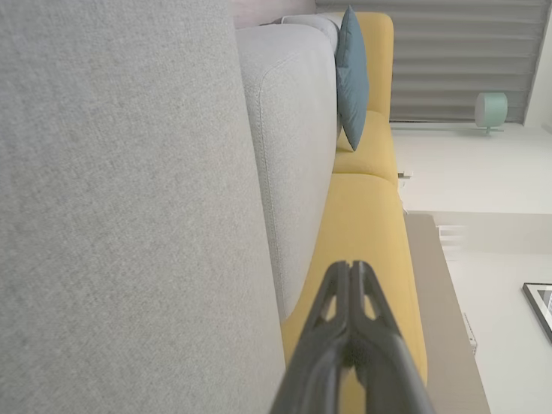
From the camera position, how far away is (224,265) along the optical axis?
32.6 centimetres

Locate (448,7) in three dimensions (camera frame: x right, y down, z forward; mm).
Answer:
(1497, -1758, 3114)

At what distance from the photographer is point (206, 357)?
0.289 m

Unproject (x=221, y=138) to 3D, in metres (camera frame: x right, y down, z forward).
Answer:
(-0.044, -0.057, 0.333)

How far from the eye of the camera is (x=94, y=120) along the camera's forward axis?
18.9 centimetres

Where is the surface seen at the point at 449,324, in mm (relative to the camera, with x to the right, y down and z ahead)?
(631, 432, 1231)

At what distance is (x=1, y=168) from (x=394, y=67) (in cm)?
373.8

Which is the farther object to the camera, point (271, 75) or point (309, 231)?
point (309, 231)

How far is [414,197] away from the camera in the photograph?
212.9cm

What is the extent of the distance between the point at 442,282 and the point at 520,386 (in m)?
0.499

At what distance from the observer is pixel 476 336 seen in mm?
1466

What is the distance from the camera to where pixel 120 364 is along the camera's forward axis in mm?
201

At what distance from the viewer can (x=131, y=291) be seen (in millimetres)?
211

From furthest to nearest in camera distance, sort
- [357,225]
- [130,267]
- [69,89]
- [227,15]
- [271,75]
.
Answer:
[357,225], [271,75], [227,15], [130,267], [69,89]

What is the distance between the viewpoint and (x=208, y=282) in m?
0.294

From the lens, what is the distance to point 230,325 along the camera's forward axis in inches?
13.09

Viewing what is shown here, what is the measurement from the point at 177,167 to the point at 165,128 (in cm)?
2.5

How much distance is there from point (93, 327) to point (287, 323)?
0.739 metres

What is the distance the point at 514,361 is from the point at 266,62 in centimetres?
148.5

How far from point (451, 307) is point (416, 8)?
289.3 cm

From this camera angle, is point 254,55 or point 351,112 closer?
point 254,55

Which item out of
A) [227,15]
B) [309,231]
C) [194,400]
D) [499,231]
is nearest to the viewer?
[194,400]
